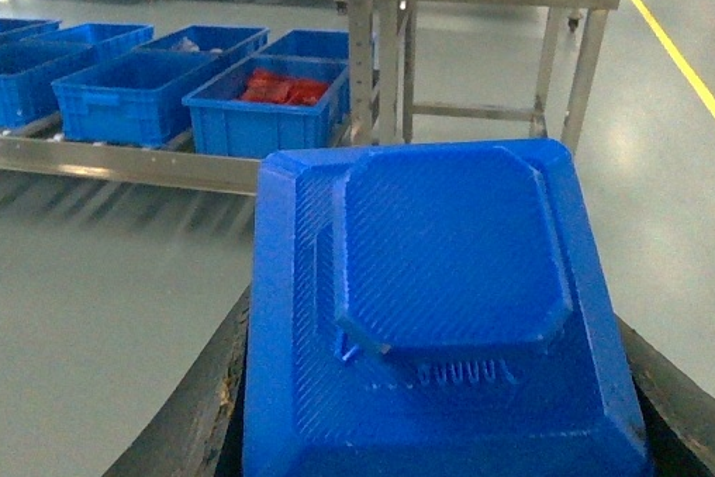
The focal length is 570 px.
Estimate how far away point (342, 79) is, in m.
1.62
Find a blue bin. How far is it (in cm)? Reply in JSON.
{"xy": [437, 349], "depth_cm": 6.2}
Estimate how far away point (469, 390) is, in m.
0.07
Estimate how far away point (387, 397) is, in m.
0.06
